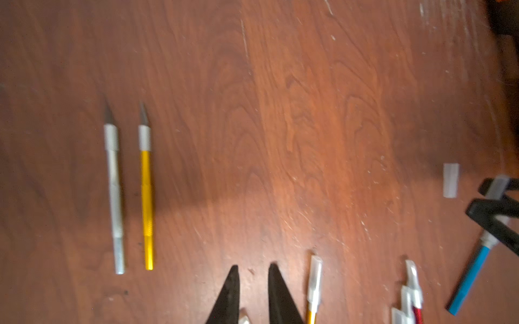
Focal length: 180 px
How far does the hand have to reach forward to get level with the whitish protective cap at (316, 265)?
2.4 in.
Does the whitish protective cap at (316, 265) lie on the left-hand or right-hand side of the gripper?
Right.
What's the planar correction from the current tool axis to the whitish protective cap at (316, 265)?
2.5 in to the right and 3.1 in down.
